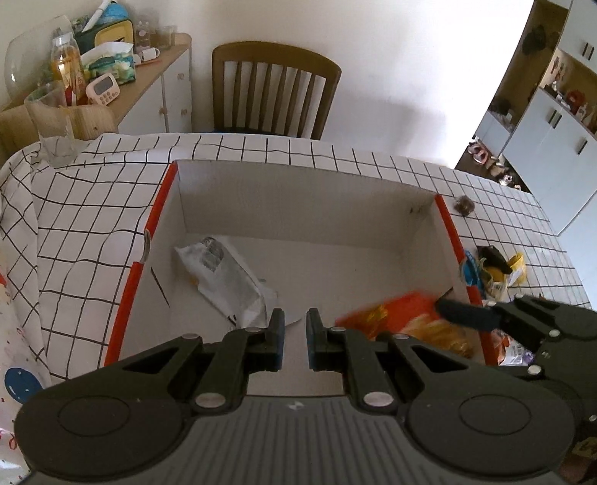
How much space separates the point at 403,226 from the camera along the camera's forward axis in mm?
309

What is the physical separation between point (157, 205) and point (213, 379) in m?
0.18

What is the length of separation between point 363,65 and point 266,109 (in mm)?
392

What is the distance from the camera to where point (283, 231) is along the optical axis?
0.31 meters

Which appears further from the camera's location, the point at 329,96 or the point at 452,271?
the point at 329,96

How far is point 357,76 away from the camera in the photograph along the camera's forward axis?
90.5cm

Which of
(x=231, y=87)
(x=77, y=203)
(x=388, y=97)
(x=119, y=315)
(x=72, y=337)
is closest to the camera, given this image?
(x=119, y=315)

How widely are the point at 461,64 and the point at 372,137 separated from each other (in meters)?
0.51

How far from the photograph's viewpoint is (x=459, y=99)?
95.8cm

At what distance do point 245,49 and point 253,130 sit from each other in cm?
31.6

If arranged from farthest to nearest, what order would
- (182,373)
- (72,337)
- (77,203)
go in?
(77,203)
(72,337)
(182,373)

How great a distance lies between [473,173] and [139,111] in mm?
2362

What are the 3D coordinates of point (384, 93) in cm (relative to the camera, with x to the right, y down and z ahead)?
(33.3, -57.2, 96.1)

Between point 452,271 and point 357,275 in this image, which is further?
point 357,275

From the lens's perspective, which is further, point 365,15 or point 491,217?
point 365,15

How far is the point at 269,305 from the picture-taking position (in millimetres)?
246

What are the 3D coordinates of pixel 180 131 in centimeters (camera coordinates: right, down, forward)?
(-38.2, -36.5, 82.8)

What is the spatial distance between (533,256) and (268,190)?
0.50m

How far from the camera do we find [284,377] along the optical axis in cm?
23.4

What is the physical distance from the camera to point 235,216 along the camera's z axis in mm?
292

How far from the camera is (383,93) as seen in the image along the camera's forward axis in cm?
95.8

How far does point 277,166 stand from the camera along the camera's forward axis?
0.25 metres

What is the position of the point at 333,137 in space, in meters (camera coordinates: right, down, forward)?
(0.144, -0.432, 1.120)
